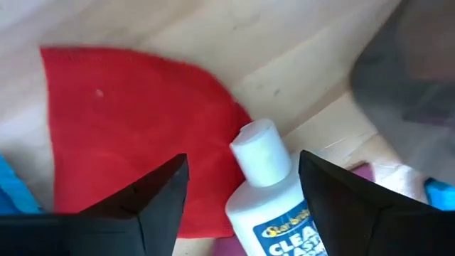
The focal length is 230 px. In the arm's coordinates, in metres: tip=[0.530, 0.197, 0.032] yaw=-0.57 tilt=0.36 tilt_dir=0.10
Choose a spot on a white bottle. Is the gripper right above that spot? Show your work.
White bottle: at (267, 212)
Where the gripper would land: (232, 153)
Error right in the image ~ 0.013 m
Error up in the image ~ -0.028 m
Image right, in the arm's axes = (cos(yaw), sin(yaw)) = (cos(-0.57), sin(-0.57)) = (0.842, -0.540)
Image up, in the arm's axes = (-sin(yaw), cos(yaw)) = (0.540, 0.842)
Move = error right * image right + error up * image up = 0.013 * (0.842, -0.540) + (-0.028) * (0.540, 0.842) = (-0.004, -0.031) m
New position = tip + move = (0.530, 0.197) + (-0.004, -0.031) = (0.526, 0.166) m
Length of the move = sqrt((-0.004)**2 + (-0.031)**2) = 0.031 m
Lined up (within 0.02 m)? 0.031 >= 0.02, so no
